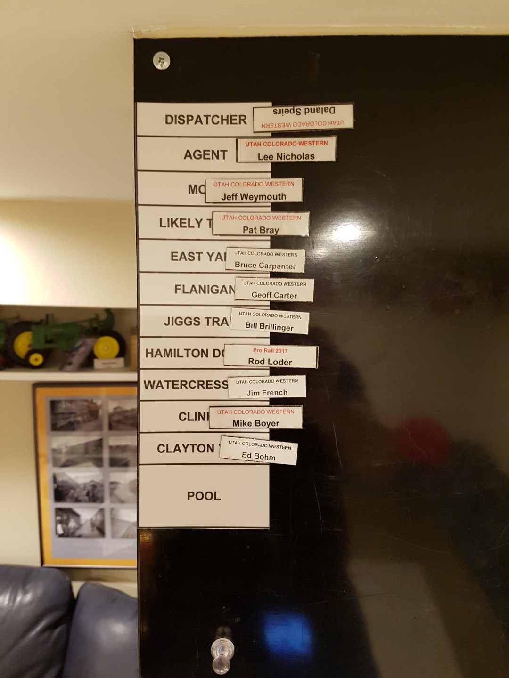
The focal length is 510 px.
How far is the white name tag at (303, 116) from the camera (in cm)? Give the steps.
Endpoints: (252, 119), (353, 115)
Actual size ≈ 6.3 cm
Size in pixels = √((353 - 252)² + (119 - 115)²) = 101 px
Depth = focal length · actual size / size in pixels = 510 · 6.3 / 101 = 31.8 cm
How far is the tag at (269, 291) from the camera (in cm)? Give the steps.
Endpoints: (234, 288), (313, 290)
Actual size ≈ 5.0 cm
Size in pixels = √((313 - 234)² + (290 - 288)²) = 79 px
Depth = focal length · actual size / size in pixels = 510 · 5.0 / 79 = 32.3 cm
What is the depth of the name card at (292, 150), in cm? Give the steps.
Endpoints: (237, 151), (336, 148)
Actual size ≈ 6.2 cm
Size in pixels = √((336 - 237)² + (151 - 148)²) = 99 px
Depth = focal length · actual size / size in pixels = 510 · 6.2 / 99 = 31.9 cm
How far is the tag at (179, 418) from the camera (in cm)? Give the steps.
Endpoints: (139, 416), (209, 416)
Actual size ≈ 4.6 cm
Size in pixels = 209 - 139 = 70 px
Depth = focal length · actual size / size in pixels = 510 · 4.6 / 70 = 33.5 cm
